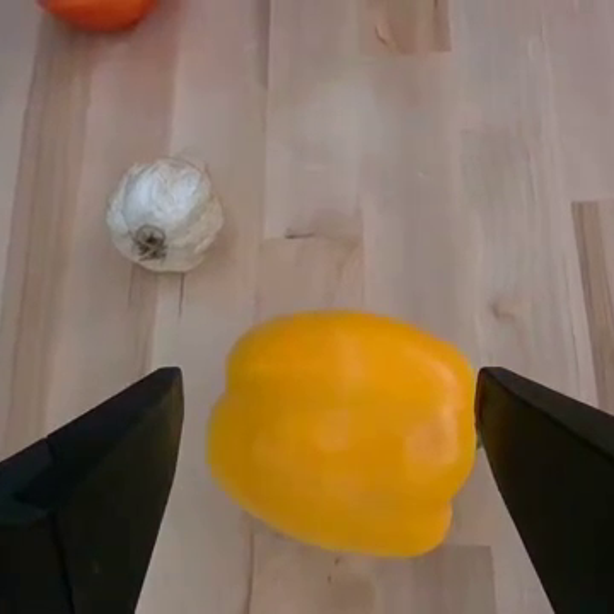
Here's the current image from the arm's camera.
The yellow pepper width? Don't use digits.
Eight centimetres.
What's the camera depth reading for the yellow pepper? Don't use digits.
Fifteen centimetres.
